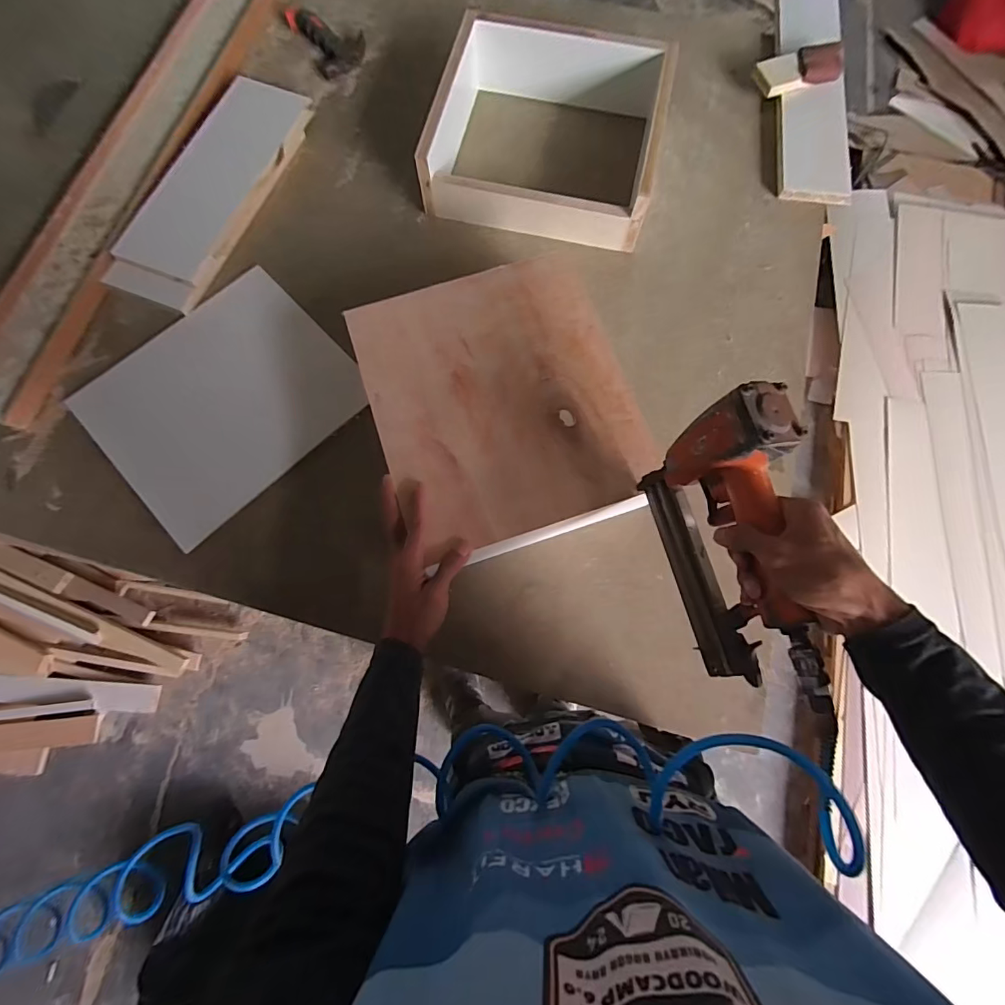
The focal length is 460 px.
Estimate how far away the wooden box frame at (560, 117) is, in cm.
72.6
